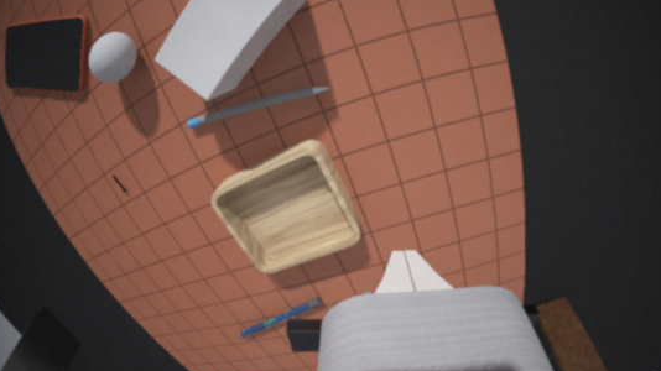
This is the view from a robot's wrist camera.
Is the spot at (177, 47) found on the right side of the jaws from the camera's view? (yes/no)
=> no
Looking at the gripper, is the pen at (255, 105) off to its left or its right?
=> left
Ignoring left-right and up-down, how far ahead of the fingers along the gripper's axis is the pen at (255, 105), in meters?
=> 0.123 m
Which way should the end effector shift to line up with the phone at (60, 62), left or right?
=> left
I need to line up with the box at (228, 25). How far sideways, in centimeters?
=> left by 9.6 cm
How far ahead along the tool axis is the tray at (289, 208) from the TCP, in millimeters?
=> 130 mm
